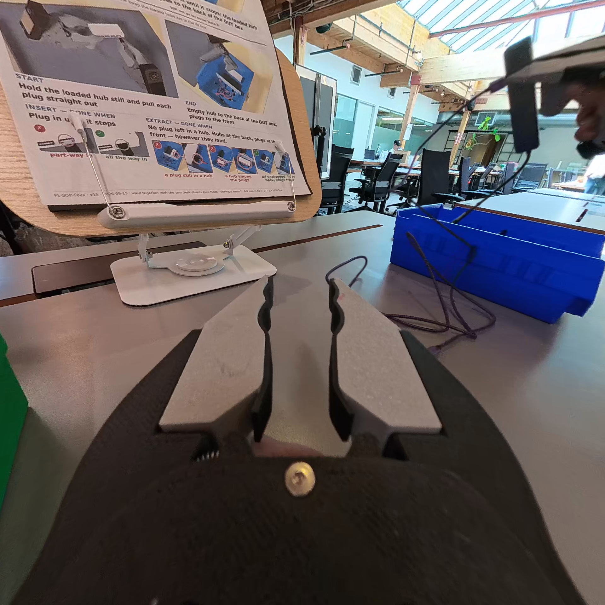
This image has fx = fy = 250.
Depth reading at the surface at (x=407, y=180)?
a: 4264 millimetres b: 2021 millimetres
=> a: 4264 millimetres
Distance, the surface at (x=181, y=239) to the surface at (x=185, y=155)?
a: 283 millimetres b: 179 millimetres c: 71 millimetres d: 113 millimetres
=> a: 283 millimetres
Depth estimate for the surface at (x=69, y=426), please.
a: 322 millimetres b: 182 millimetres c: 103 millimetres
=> b: 182 millimetres
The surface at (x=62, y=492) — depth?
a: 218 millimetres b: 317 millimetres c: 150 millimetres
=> c: 150 millimetres
